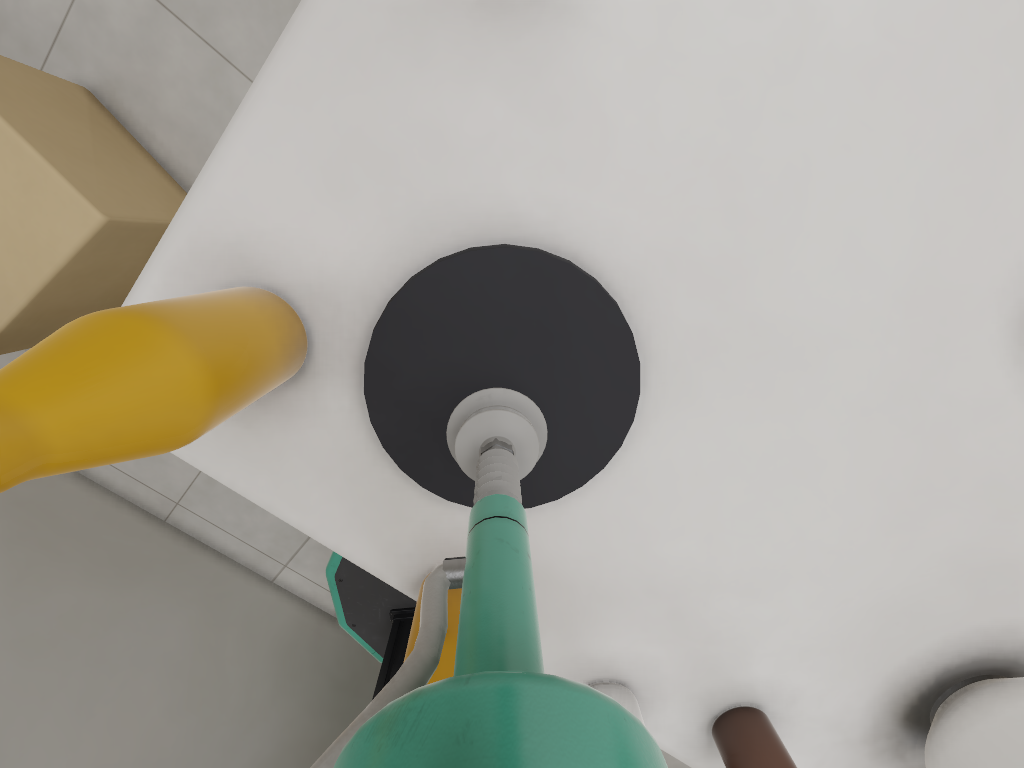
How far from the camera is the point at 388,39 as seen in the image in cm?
21.9

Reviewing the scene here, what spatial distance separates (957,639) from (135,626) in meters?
1.354

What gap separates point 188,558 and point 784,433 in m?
1.364

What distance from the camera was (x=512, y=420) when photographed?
17.1cm

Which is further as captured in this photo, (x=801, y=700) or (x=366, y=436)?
(x=801, y=700)

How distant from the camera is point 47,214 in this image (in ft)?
2.079

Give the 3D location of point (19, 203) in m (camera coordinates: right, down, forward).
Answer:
(-0.730, -0.267, 0.628)

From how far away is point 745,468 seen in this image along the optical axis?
0.308 metres

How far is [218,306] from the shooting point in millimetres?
202

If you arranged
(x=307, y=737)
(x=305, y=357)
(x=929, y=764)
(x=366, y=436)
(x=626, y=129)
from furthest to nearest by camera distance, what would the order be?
(x=307, y=737) → (x=929, y=764) → (x=366, y=436) → (x=305, y=357) → (x=626, y=129)

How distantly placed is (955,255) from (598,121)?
24.0 cm

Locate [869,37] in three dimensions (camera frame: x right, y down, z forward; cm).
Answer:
(19.1, -18.5, 22.7)

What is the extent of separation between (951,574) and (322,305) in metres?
0.525

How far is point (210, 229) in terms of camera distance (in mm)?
244

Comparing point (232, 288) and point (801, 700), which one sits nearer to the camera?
point (232, 288)

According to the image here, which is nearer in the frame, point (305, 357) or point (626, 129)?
point (626, 129)

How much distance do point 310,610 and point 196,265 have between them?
49.66 inches

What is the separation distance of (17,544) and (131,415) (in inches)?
47.65

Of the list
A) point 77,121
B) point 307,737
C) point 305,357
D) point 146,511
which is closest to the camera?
point 305,357

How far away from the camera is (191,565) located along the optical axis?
3.564 feet

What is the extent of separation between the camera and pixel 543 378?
0.838 feet

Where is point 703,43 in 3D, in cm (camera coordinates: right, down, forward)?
(10.2, -18.1, 22.5)

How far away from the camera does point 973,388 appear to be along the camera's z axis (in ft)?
0.965
